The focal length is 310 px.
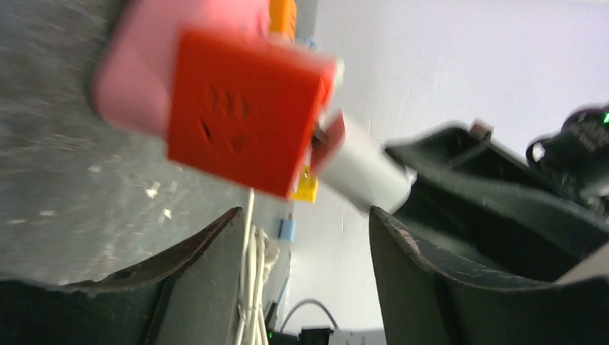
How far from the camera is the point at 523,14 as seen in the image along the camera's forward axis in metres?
0.689

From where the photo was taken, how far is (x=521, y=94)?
0.724 meters

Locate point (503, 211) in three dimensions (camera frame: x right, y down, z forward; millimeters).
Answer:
(103, 20, 163)

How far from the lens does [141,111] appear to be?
0.127 m

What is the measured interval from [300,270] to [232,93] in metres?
0.835

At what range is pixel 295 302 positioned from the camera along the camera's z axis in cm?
91.8

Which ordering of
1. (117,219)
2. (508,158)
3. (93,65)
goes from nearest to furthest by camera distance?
(93,65)
(117,219)
(508,158)

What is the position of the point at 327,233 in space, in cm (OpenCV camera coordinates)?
(5.0, 16.6, 85.2)

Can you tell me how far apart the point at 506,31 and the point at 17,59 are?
0.859 metres

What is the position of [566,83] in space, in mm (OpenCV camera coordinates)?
(591, -206, 707)

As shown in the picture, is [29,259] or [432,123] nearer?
[29,259]

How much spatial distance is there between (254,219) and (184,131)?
0.304 meters

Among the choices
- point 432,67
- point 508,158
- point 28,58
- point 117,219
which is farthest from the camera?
point 432,67

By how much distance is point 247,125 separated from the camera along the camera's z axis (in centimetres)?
12.2

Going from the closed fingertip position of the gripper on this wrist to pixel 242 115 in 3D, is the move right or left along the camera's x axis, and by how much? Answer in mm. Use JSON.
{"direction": "left", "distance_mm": 24}

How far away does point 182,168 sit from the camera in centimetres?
21.0

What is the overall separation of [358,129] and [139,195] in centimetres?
12.2

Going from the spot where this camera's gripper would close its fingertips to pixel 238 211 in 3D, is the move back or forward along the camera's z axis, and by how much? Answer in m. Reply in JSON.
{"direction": "back", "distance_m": 0.018}

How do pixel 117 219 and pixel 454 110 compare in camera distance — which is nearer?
pixel 117 219

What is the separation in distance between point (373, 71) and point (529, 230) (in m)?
0.635

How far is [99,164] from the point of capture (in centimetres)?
13.6

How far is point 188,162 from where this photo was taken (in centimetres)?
13.3

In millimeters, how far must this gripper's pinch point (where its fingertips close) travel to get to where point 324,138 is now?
36

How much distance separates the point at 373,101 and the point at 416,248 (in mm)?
713

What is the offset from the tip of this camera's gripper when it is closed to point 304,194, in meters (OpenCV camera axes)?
(-0.008, 0.025, 0.491)

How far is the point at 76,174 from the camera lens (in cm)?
12.5

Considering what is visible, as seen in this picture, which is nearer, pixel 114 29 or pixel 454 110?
pixel 114 29
